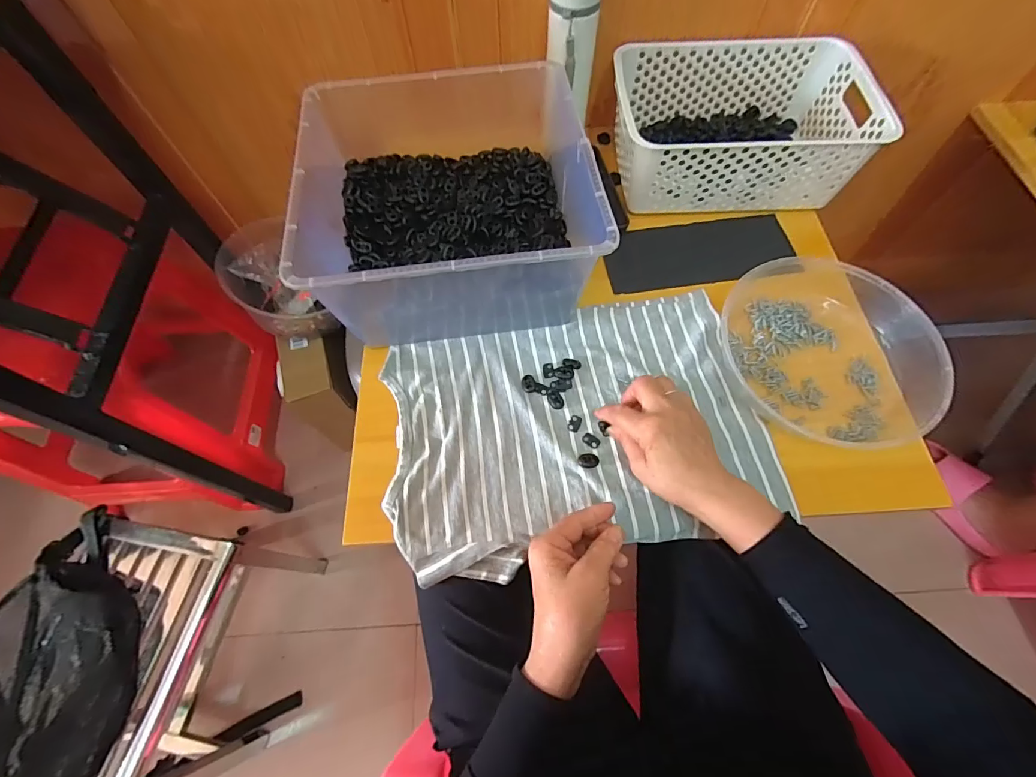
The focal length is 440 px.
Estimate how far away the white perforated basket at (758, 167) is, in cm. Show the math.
Edges: (615, 130), (901, 121)
Real span ≈ 38.0 cm
Span in the image = √((901 - 615)² + (130 - 121)²) = 286 px
Distance = focal length · real span / span in the image = 440 · 38.0 / 286 = 58.5 cm
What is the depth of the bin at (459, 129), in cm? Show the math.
Edges: (285, 221), (616, 221)
Real span ≈ 39.3 cm
Span in the image = 616 - 285 = 331 px
Distance = focal length · real span / span in the image = 440 · 39.3 / 331 = 52.2 cm
